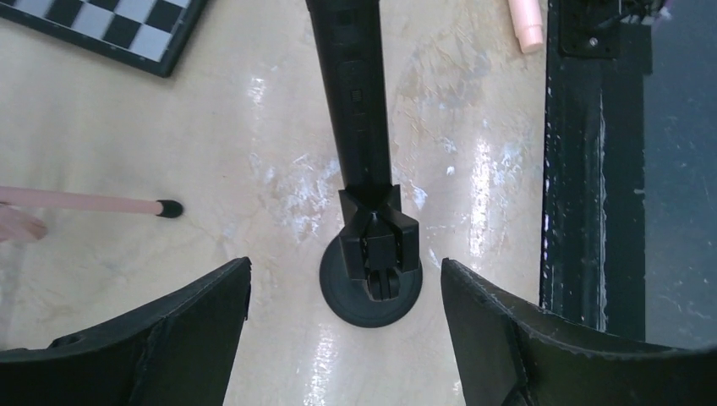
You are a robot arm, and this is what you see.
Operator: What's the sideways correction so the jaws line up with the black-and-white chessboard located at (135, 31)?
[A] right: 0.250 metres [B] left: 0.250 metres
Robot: B
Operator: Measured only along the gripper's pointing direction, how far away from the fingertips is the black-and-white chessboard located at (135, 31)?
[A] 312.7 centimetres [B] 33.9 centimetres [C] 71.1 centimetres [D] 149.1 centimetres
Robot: B
